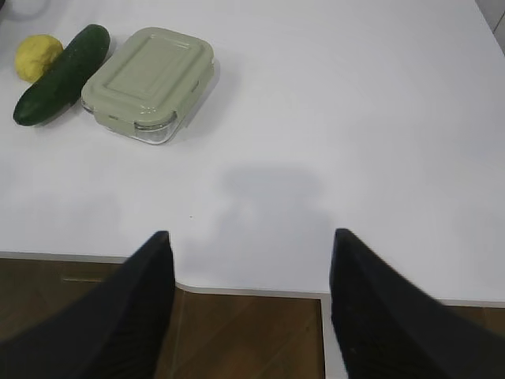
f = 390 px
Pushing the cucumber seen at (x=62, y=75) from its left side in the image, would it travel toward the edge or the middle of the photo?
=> The middle.
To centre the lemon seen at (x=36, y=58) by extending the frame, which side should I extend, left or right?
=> Left.
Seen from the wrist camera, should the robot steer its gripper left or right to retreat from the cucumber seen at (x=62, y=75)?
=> Right.
